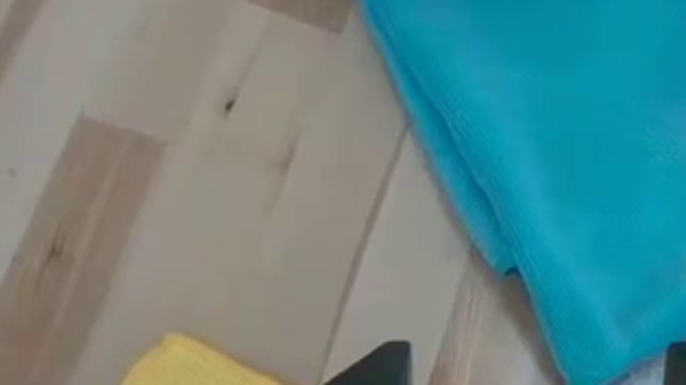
What's the straight distance from the spot at (626,364) over to the spot at (669,201)?
A) 0.04 meters B) 0.08 meters C) 0.17 meters
B
Please compute the straight-line distance between the spot at (558,240) and the spot at (271,38).
A) 0.04 meters B) 0.08 meters C) 0.16 meters D) 0.02 meters
C
How much distance separates the camera from the spot at (558,240)?
A) 0.30 meters B) 0.62 meters
A
Determine the distance from the spot at (545,244) to the spot at (96,183).
A) 0.19 meters B) 0.27 meters
A
Quick one: depth of the spot at (626,364)?
A) 1.31 meters B) 0.29 meters C) 0.61 meters
B
